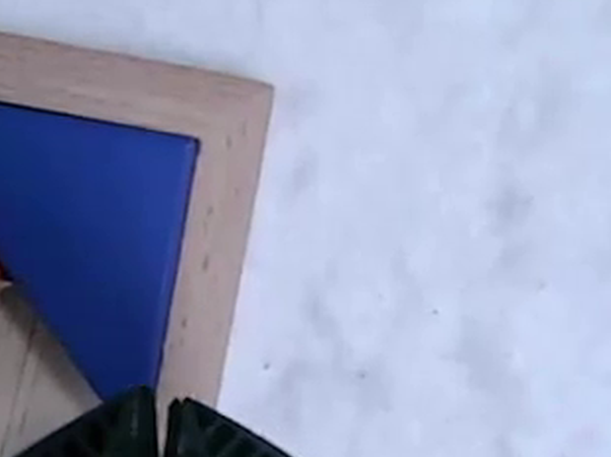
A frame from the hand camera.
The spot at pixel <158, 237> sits 5.3 inches from the camera.
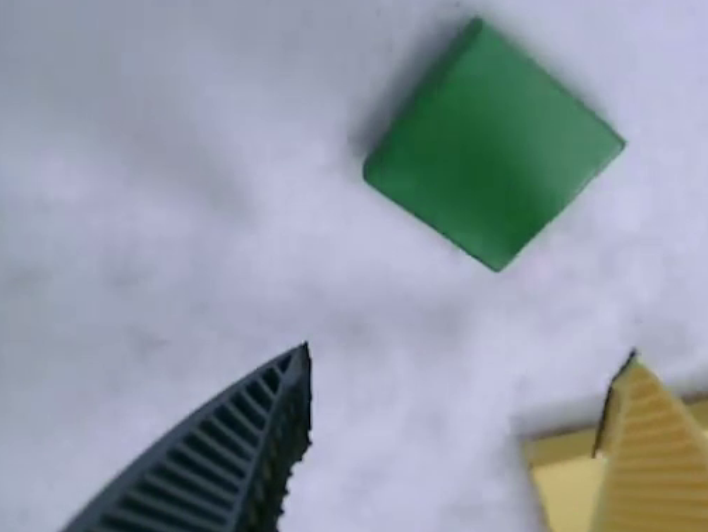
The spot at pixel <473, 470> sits 7.0 inches from the camera.
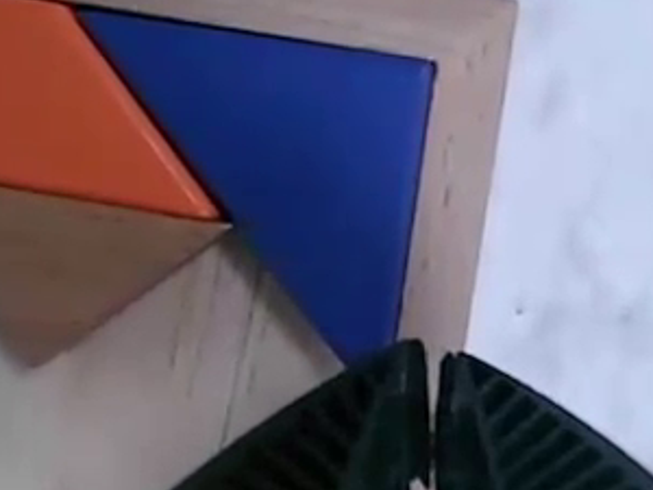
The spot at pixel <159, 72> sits 5.5 inches from the camera.
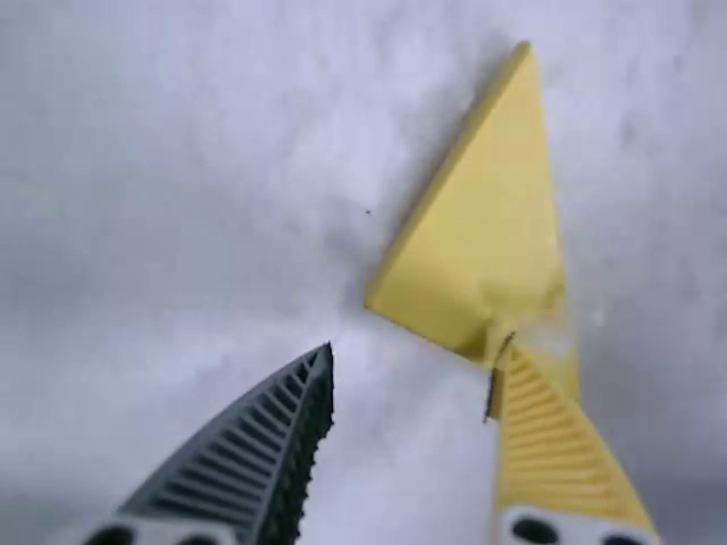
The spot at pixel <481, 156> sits 4.4 inches from the camera.
